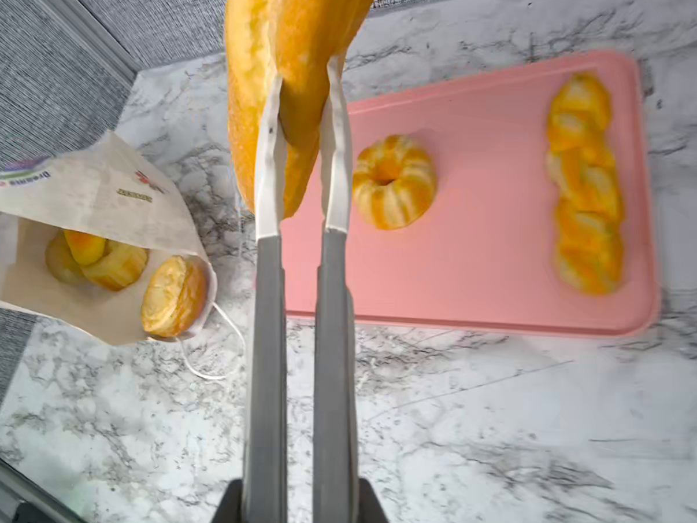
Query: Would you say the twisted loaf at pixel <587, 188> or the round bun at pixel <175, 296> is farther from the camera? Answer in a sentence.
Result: In terms of distance to the camera, between the twisted loaf at pixel <587, 188> and the round bun at pixel <175, 296> the larger belongs to the round bun.
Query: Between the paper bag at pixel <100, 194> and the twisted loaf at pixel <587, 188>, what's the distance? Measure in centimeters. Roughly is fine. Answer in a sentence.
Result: The distance separating the paper bag at pixel <100, 194> and the twisted loaf at pixel <587, 188> is roughly 47 cm.
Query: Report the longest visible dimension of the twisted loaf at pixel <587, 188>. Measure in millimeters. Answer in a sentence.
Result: At full length, the twisted loaf at pixel <587, 188> measures close to 198 mm.
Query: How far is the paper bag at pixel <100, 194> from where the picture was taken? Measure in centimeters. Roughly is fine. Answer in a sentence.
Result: The z-distance from the camera to the paper bag at pixel <100, 194> is 43 cm.
